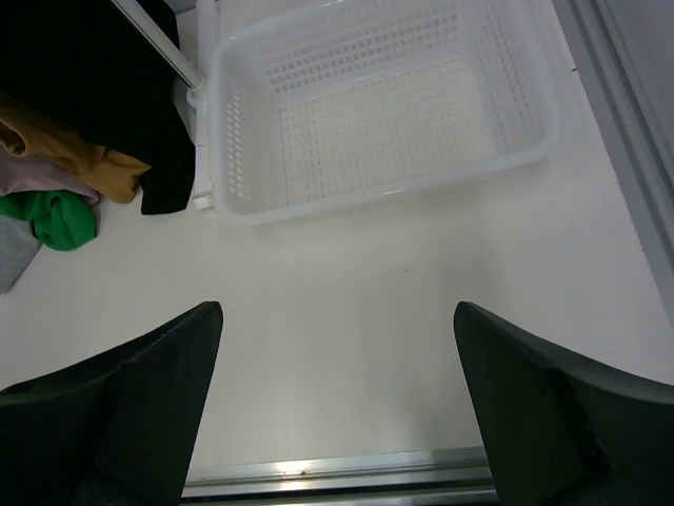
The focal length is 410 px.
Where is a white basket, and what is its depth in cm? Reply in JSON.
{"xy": [344, 102], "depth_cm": 54.9}
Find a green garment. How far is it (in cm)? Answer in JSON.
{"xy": [64, 224], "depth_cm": 57.7}
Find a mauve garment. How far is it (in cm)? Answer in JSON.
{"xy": [28, 173], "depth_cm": 52.4}
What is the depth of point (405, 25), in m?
0.500
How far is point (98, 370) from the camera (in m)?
0.086
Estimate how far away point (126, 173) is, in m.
0.556
